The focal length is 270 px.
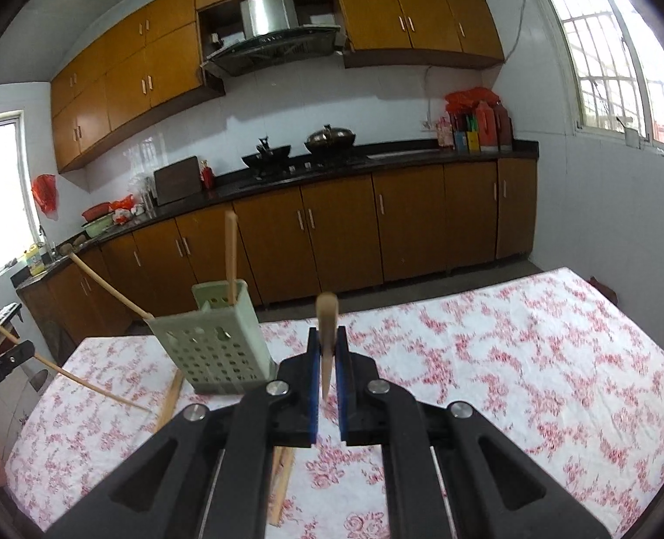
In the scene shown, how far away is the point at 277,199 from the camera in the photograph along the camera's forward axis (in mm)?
1347

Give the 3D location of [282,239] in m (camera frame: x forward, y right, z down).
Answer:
(1.444, -0.268, -0.163)

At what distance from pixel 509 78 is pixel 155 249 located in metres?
2.645

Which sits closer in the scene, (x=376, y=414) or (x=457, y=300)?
(x=376, y=414)

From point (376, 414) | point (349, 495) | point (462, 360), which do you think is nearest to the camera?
point (376, 414)

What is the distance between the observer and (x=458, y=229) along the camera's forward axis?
1.462 metres

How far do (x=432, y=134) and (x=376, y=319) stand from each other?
5.945ft

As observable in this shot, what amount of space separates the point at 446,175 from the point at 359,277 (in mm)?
781

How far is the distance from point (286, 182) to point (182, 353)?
3.794ft

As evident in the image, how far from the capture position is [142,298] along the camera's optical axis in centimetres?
155.9

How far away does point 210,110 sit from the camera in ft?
5.145

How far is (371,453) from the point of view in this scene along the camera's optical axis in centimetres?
22.6

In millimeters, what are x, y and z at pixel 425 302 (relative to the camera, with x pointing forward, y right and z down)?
(448, 163, 58)

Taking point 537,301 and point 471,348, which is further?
point 537,301

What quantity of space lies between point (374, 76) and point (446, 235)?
4.044ft

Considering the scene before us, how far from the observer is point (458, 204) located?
1.394 metres

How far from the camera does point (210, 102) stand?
1.539 metres

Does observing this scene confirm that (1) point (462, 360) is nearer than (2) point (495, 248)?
Yes

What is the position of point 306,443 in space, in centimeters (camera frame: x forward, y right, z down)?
(6.6, -0.7, 5.1)

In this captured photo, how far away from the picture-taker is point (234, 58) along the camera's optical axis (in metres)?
1.144

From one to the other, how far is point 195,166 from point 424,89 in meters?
1.791

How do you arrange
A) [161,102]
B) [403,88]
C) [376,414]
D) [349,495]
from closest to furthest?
[376,414] < [349,495] < [161,102] < [403,88]

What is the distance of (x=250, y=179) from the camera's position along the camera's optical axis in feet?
5.296
